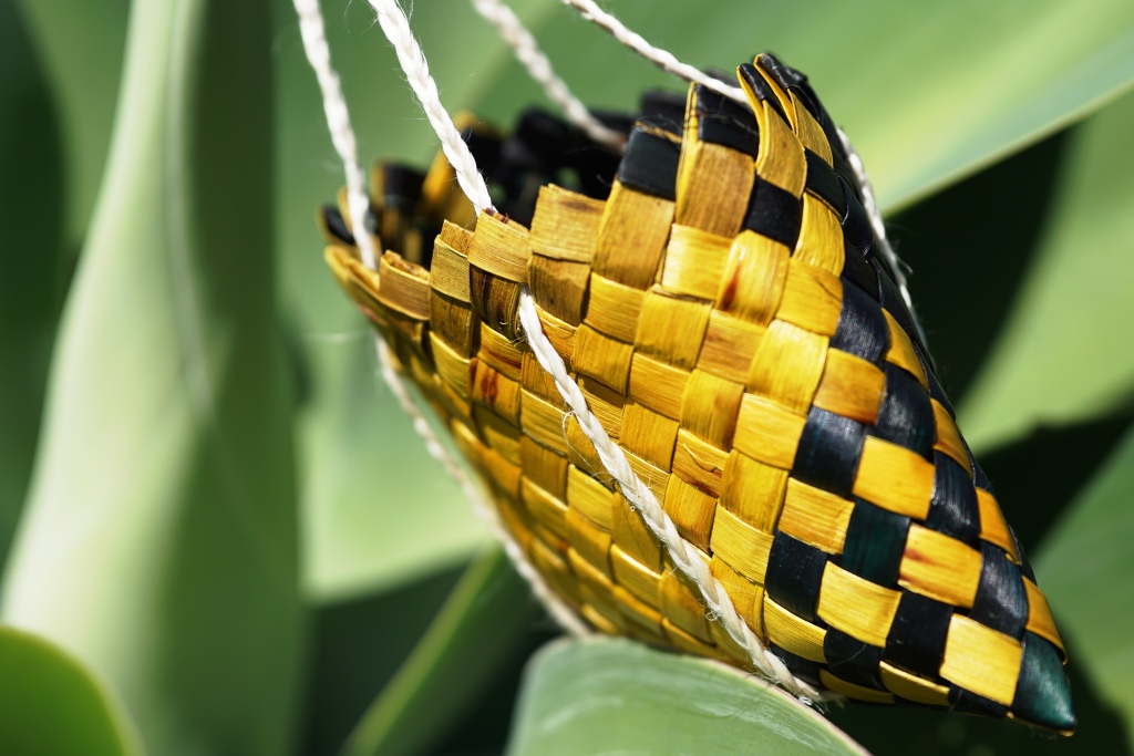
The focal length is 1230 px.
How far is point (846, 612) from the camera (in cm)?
18.9
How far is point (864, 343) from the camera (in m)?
0.190
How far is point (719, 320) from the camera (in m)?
0.192
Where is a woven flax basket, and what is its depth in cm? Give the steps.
Pixel: (714, 394)
Endpoints: (436, 162), (1072, 728)
Span in the image = √((1072 − 436)² + (728 − 162)²) = 851 px
Actual span ≈ 13.5 cm
Distance from the camera = focal length × actual span / span in the image = 1230 × 13.5 / 851 = 19.5 cm
